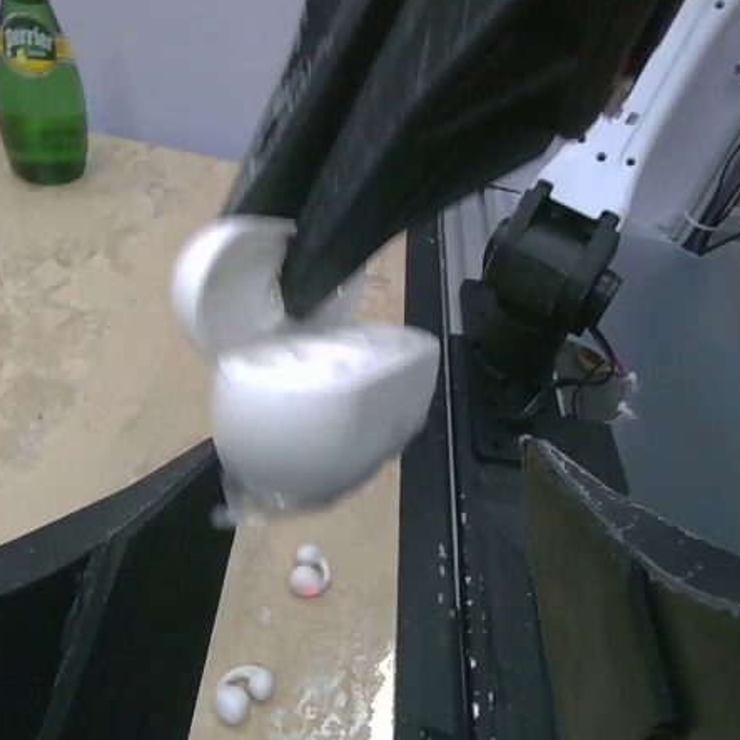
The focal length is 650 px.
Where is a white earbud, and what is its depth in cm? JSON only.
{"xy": [309, 580], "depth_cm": 35.5}
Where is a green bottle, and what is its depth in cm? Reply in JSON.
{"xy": [39, 97], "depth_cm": 51.0}
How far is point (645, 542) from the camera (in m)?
0.088
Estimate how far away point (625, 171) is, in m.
0.408
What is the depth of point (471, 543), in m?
0.401
